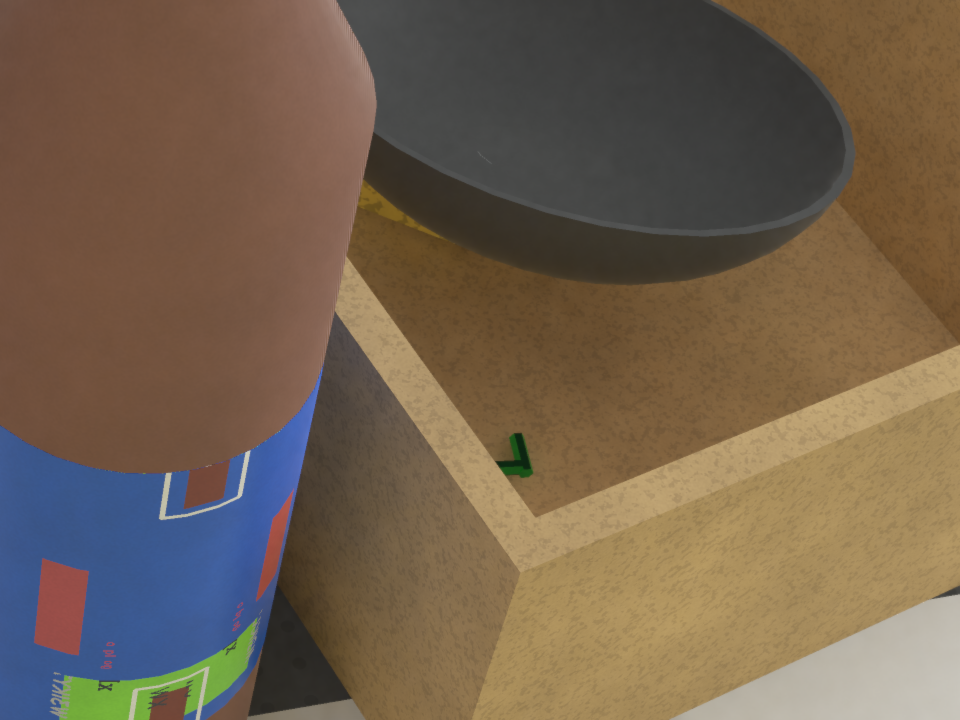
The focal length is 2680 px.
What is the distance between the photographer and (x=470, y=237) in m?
0.733

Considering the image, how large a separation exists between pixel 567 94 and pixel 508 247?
0.438 ft

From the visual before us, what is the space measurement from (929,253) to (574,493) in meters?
0.155

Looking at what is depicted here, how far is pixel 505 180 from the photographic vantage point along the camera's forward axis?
80.4cm

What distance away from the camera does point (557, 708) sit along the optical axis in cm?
70.8

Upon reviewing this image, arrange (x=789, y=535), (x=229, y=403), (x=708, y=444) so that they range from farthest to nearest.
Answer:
1. (x=708, y=444)
2. (x=789, y=535)
3. (x=229, y=403)

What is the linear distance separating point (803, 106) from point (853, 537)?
154mm

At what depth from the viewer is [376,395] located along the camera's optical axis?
2.198 feet

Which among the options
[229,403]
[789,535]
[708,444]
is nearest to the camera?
[229,403]

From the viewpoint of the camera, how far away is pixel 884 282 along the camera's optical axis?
2.895ft

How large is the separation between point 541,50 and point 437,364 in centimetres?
10.9

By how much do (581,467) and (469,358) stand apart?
0.051 meters

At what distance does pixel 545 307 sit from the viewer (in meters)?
0.848

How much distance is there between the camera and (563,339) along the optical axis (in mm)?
841

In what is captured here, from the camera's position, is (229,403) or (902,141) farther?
(902,141)

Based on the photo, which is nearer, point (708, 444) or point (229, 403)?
point (229, 403)

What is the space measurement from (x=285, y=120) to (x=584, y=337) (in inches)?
12.69

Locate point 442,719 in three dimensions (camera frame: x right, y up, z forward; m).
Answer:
(-0.010, -0.094, 0.698)

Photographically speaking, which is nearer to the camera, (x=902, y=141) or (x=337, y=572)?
(x=337, y=572)

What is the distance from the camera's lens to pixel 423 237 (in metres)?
0.858

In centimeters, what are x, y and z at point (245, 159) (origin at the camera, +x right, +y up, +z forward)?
(-4.6, 4.0, 52.9)

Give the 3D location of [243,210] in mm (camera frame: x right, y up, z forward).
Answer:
(-47, 30, 532)

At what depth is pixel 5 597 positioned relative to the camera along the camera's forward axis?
63.5cm
